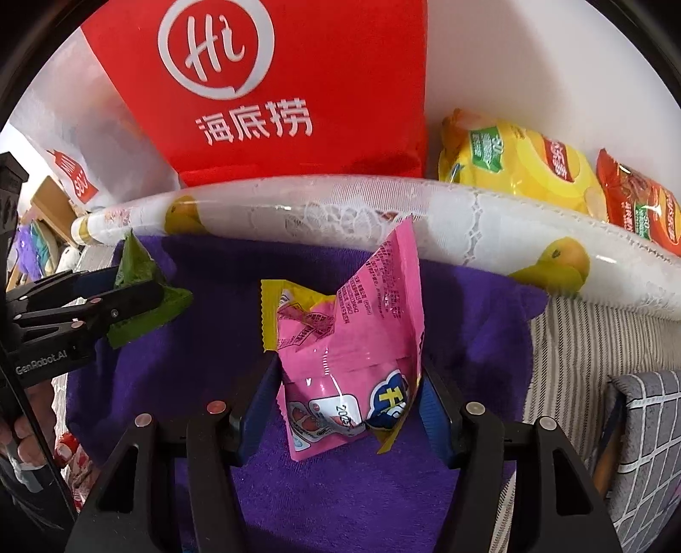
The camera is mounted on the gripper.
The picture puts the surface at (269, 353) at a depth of 3.9 in.
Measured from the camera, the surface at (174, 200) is 6.1 in away.
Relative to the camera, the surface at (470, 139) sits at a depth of 6.1 in.
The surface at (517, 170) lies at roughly 5.8 in from the camera.
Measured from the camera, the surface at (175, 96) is 4.5 in away.
